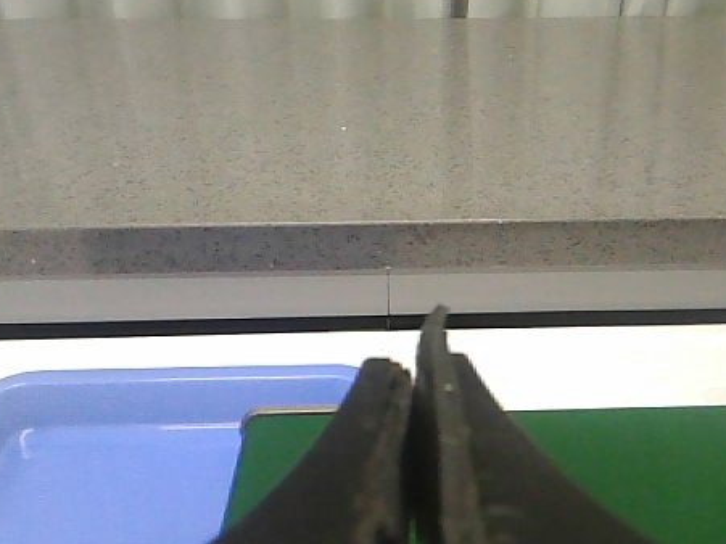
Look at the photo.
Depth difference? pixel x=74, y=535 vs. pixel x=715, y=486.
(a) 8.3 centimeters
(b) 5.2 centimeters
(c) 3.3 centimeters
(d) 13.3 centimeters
a
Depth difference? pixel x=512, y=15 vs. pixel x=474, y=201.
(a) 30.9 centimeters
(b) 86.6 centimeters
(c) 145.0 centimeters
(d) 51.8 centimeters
d
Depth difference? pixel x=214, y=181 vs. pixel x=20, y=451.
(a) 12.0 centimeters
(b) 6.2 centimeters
a
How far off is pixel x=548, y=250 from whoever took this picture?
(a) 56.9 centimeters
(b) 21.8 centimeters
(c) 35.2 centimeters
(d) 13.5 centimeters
a
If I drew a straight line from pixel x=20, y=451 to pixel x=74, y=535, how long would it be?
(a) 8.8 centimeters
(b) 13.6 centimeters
a
